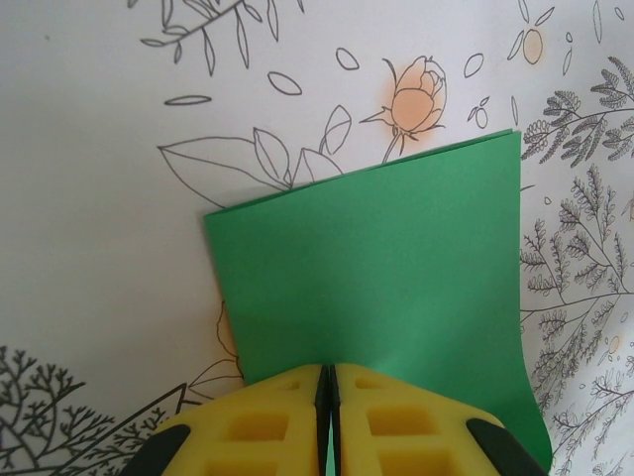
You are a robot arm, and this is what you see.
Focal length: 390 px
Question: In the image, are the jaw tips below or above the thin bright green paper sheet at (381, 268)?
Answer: below

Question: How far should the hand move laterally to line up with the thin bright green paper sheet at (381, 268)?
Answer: right by 13 mm

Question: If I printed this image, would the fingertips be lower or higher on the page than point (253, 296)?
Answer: lower

